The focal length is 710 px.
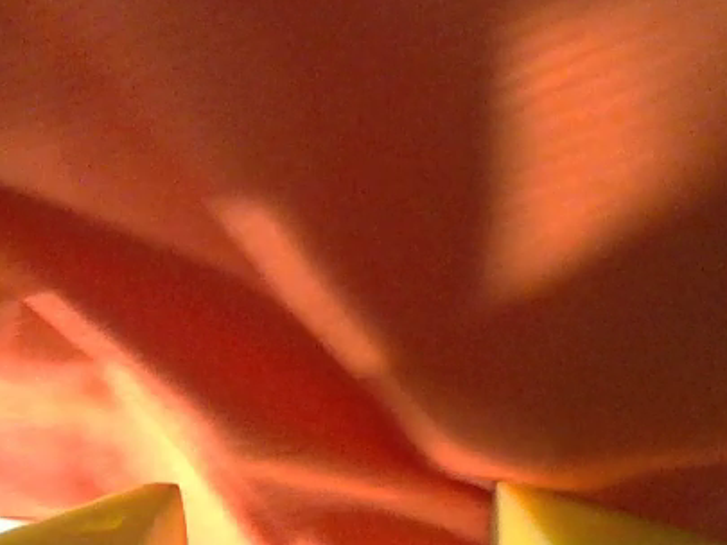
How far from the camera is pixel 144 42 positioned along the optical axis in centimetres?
8.7

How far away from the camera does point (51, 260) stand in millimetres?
108

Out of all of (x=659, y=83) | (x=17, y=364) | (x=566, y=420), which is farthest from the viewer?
(x=17, y=364)

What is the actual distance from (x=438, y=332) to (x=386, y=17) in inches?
1.60

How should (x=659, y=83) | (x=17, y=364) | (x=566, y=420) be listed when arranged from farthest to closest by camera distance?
1. (x=17, y=364)
2. (x=566, y=420)
3. (x=659, y=83)

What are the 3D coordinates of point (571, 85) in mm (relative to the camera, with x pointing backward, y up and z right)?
(-72, 19, 21)

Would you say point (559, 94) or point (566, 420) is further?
point (566, 420)

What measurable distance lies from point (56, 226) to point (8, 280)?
0.052 feet

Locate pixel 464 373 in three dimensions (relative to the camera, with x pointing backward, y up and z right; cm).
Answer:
(-9.5, -1.4, 1.3)

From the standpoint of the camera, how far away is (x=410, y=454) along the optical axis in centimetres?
10.7

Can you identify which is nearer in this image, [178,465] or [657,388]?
[657,388]

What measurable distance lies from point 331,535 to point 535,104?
83 mm

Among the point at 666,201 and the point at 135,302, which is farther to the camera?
the point at 135,302

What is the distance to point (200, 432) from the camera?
0.11 meters

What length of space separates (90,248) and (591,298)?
2.85 inches

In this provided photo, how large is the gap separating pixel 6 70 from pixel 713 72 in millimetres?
90

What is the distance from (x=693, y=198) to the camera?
7.3 centimetres

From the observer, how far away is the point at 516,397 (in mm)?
94

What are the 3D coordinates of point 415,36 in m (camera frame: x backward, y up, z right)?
(-0.075, 0.025, 0.006)

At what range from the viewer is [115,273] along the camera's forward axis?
0.349 ft

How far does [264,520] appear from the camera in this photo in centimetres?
12.3

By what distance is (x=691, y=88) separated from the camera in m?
0.07

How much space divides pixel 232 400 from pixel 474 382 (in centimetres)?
3.8
